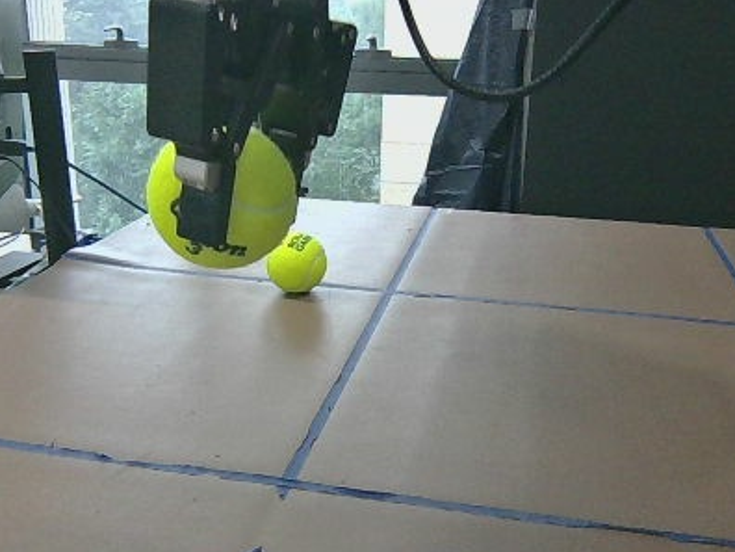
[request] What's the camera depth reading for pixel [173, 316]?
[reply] 88.0 centimetres
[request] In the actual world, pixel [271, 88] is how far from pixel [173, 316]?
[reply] 57.4 centimetres
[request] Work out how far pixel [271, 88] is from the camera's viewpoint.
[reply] 34.1 centimetres
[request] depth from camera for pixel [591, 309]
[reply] 93.3 centimetres
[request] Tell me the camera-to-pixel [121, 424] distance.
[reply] 66.6 centimetres
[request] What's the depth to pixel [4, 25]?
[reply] 115.5 centimetres
